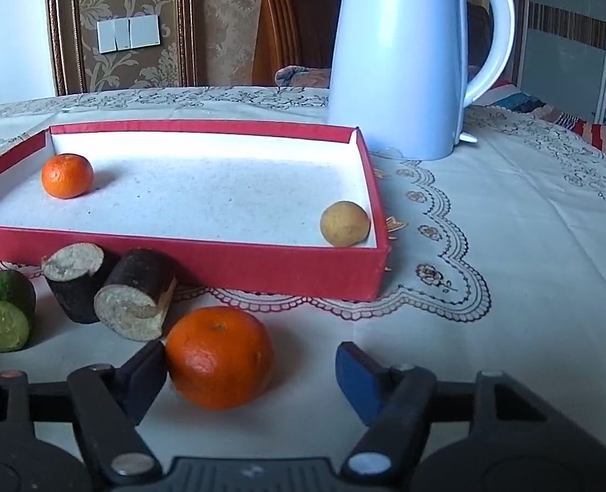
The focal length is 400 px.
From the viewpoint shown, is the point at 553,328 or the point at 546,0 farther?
the point at 546,0

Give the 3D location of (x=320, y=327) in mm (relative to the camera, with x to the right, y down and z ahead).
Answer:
(9, 39, 194)

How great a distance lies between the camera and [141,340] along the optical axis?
6.92 inches

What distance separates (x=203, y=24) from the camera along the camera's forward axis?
107.1 centimetres

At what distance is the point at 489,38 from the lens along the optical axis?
6.952ft

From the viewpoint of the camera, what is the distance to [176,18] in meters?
0.967

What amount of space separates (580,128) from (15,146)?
89.33 inches

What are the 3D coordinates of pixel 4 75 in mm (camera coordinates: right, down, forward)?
(-755, -454, 763)

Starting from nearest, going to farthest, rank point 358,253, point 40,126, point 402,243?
1. point 358,253
2. point 402,243
3. point 40,126

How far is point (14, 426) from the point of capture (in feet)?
0.177

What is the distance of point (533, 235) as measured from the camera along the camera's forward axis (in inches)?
11.12

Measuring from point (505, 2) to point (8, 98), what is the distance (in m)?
1.099

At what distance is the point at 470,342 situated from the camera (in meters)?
0.189

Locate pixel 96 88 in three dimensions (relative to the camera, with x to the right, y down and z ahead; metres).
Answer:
(-0.533, -0.423, 0.910)

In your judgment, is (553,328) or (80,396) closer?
(80,396)

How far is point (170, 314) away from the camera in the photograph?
193 millimetres

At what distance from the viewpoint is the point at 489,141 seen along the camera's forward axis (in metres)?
0.481

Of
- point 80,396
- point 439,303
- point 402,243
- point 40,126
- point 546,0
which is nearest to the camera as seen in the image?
point 80,396

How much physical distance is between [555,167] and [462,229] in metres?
0.270

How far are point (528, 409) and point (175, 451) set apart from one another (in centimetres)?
11.9

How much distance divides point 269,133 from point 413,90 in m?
0.153

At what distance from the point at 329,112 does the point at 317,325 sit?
0.310m

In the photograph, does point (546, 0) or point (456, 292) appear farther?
point (546, 0)
